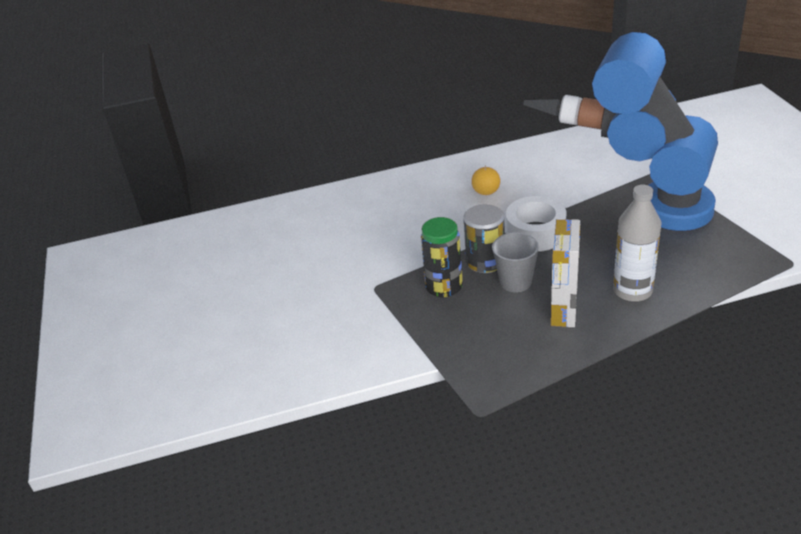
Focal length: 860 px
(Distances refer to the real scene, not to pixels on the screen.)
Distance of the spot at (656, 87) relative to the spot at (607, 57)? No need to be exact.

0.1 m

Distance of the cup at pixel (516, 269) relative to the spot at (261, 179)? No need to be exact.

1.8 m

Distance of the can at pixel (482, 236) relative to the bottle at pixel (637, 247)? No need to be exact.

0.3 m

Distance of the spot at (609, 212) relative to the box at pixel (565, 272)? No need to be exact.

0.4 m

